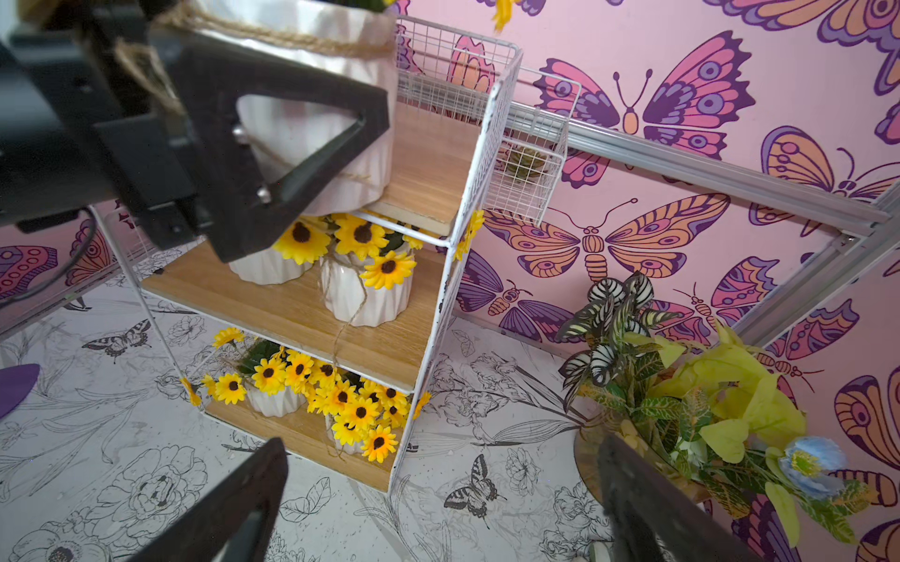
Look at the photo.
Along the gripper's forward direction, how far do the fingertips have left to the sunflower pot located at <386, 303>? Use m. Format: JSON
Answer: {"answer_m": 0.199}
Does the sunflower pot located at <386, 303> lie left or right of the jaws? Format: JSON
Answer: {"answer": "left"}
